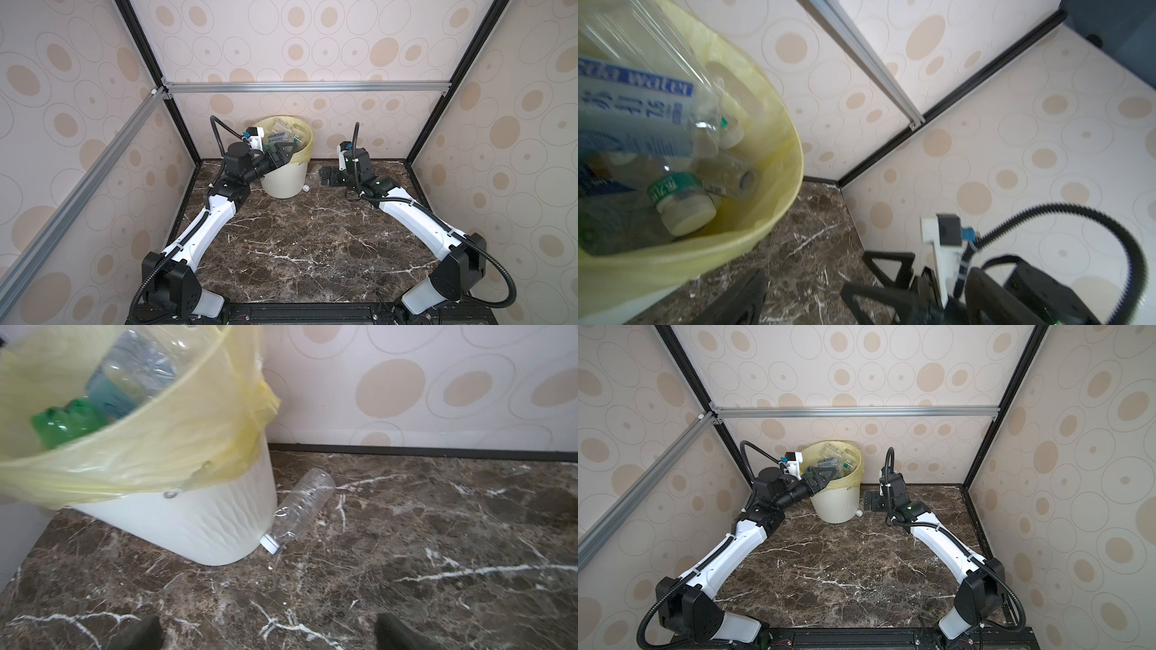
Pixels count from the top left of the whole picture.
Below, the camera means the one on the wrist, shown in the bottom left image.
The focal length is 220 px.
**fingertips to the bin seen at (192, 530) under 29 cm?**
yes

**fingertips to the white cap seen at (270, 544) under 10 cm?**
no

